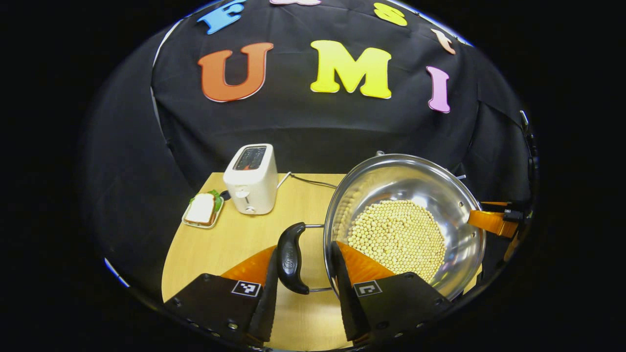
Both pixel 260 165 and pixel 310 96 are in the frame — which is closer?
pixel 260 165

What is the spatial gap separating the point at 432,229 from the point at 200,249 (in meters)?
0.561

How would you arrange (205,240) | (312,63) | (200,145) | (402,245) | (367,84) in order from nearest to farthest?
(402,245)
(205,240)
(312,63)
(367,84)
(200,145)

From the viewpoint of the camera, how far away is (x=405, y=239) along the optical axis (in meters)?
0.190

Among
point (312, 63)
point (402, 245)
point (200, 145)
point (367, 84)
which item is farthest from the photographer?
point (200, 145)

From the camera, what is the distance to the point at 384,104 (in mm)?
543

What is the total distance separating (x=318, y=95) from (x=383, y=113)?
0.951ft

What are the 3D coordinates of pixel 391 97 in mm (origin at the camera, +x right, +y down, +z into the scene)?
(336, -397, 518)

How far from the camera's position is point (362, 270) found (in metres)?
0.087

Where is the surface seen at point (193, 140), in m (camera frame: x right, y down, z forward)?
(-0.537, -0.202, 0.538)

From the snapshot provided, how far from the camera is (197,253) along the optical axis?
311 mm

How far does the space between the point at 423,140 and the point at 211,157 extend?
3.384 ft

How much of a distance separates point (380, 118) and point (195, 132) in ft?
2.659

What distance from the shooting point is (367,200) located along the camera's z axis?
0.726 ft

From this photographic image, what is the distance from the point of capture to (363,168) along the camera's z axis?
187 millimetres

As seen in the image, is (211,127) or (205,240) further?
(211,127)

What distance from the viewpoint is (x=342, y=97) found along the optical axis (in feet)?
1.753

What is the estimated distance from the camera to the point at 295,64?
43.2 centimetres

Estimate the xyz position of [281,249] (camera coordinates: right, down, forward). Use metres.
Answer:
(-0.026, 0.069, 0.122)

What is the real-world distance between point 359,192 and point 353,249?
0.326 ft

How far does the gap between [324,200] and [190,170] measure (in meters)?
0.676

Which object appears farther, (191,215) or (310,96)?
(310,96)

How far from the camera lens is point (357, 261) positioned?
0.100 meters
